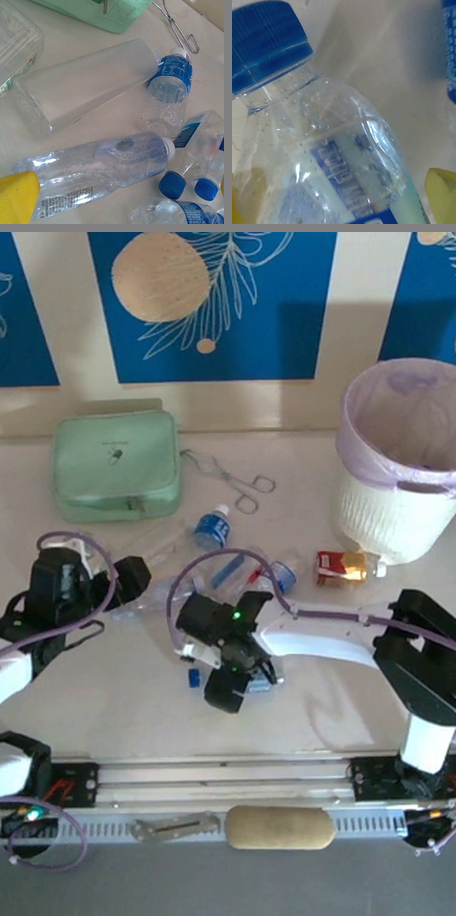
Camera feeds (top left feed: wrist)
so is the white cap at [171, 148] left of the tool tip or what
Nope.
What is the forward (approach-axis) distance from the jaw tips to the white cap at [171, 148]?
Approx. 12.7 cm.
